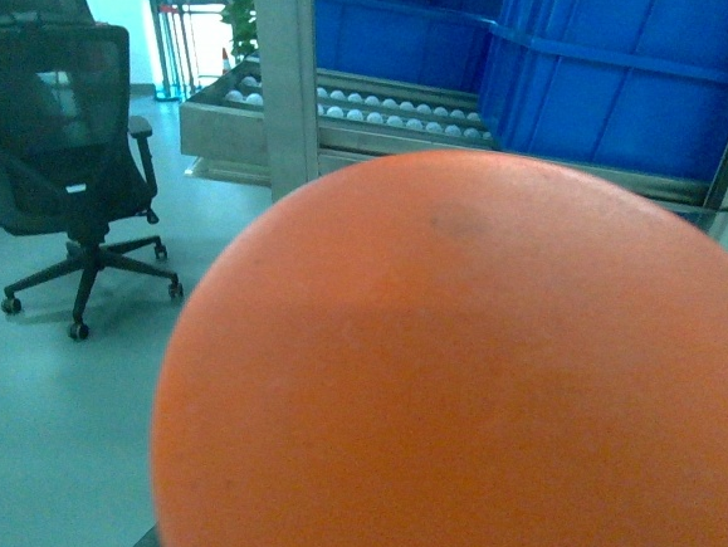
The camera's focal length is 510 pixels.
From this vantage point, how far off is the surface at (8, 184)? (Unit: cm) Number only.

158.3

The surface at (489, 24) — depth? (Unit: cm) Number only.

103.3

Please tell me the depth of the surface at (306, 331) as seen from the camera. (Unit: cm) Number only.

6.5

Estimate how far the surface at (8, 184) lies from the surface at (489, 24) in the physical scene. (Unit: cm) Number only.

149.2

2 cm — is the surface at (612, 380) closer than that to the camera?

no

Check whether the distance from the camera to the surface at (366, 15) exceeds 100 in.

no

